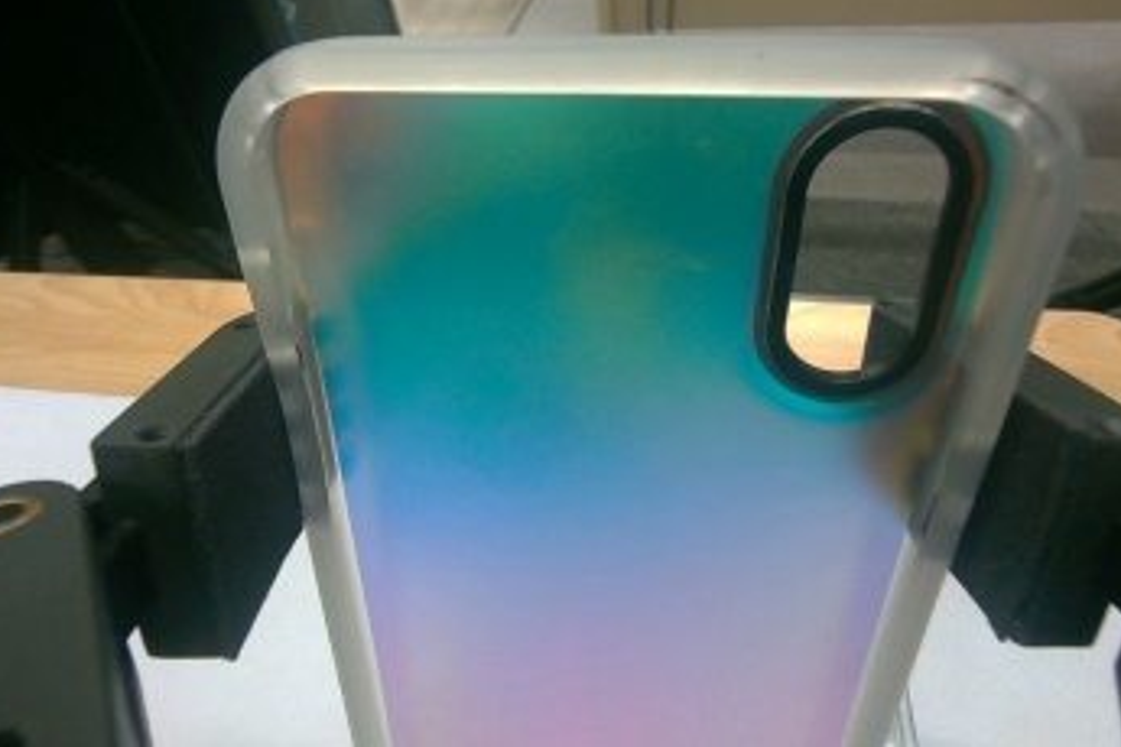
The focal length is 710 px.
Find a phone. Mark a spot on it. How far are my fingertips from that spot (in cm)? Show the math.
Where the fingertips would meet: at (597, 398), depth ≈ 11.2 cm
Phone: at (635, 511), depth ≈ 8.9 cm
Ahead = object depth - fingertip depth = 8.9 - 11.2 = -2.3 cm
Right of the fingertips ≈ 0.3 cm
Down from the fingertips ≈ 1.3 cm
Total distance = √(ahead² + right² + down²) = √((-2.3)² + 0.3² + 1.3²) = 2.7 cm
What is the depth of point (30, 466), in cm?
31.1
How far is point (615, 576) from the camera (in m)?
0.094
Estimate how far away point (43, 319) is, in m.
0.413
